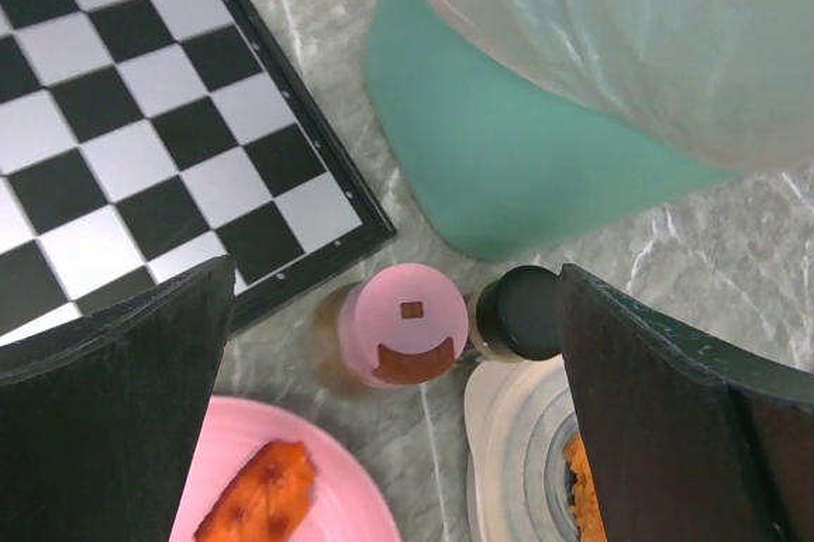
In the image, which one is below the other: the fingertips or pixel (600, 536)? Pixel (600, 536).
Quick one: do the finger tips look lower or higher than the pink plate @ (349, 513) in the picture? Higher.
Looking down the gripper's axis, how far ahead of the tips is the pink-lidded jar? 1.6 cm.
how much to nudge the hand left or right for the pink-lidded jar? Left 0.4 cm.
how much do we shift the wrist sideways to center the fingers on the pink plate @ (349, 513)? Left 2.6 cm.
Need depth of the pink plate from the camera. 27.1 cm.
